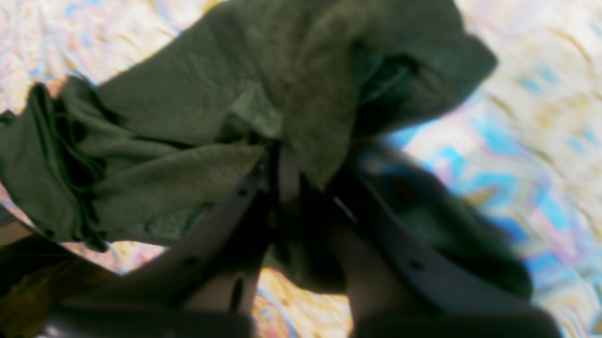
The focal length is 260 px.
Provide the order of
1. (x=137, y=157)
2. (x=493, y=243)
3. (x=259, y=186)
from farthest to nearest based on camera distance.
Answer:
(x=137, y=157) → (x=493, y=243) → (x=259, y=186)

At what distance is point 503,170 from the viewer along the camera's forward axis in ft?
0.336

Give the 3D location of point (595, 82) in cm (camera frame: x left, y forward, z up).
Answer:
(-9.7, 8.3, 2.9)

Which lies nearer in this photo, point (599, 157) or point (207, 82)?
point (599, 157)

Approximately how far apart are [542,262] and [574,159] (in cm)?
4.6

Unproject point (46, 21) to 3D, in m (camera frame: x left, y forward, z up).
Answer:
(0.211, 0.209, 0.123)

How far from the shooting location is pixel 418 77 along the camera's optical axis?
0.097 meters

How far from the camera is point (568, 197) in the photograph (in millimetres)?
96

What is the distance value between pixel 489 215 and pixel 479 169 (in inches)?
0.85

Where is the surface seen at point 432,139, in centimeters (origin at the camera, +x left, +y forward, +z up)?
(-5.6, 10.9, 1.3)

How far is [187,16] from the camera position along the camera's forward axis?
144 millimetres

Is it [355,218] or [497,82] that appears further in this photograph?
[497,82]

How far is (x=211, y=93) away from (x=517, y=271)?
0.557 feet

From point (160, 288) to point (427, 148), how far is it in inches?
4.22

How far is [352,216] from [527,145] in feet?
0.254

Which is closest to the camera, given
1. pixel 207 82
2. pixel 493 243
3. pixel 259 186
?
pixel 259 186

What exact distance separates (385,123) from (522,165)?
0.178 feet

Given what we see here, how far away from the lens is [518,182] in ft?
0.333

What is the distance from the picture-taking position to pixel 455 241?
111mm

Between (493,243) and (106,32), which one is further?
(106,32)

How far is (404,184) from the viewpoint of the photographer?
114 millimetres

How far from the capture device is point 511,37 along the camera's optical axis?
3.46 inches

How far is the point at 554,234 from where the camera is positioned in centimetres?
10.2
